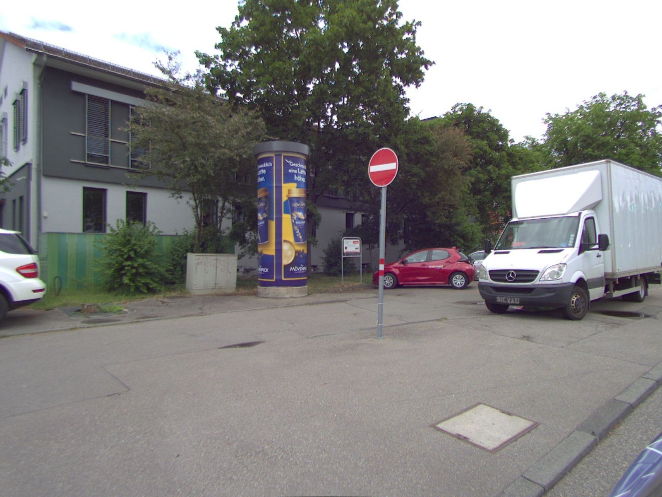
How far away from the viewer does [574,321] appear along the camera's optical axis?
793 centimetres

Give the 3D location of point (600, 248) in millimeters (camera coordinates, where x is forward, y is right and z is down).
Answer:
(8983, 5883, 3)

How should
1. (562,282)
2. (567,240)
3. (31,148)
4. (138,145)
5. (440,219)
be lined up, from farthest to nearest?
(440,219), (31,148), (138,145), (567,240), (562,282)

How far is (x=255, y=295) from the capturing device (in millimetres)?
11391

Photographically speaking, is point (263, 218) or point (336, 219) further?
point (336, 219)

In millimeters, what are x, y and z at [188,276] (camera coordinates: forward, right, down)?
(12362, -4305, 794)

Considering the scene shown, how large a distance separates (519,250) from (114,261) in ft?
33.9

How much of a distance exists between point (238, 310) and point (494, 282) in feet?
18.7

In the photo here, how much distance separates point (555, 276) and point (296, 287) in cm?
629

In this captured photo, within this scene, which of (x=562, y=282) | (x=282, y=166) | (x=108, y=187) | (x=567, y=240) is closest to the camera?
(x=562, y=282)

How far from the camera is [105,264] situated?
11679mm

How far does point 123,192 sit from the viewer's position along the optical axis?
626 inches

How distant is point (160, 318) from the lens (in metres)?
8.50

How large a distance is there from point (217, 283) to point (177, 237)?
3.12m

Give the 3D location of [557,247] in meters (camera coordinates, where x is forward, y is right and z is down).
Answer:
(8.47, 4.68, -0.01)

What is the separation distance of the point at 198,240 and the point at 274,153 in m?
4.65

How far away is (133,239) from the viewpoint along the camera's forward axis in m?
11.5

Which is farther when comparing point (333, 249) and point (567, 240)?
point (333, 249)

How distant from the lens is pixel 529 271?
8.29 meters

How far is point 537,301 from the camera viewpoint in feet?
27.2

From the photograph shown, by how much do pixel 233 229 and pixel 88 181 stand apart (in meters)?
5.48

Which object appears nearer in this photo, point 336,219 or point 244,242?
point 244,242

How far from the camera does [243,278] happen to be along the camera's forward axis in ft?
59.8
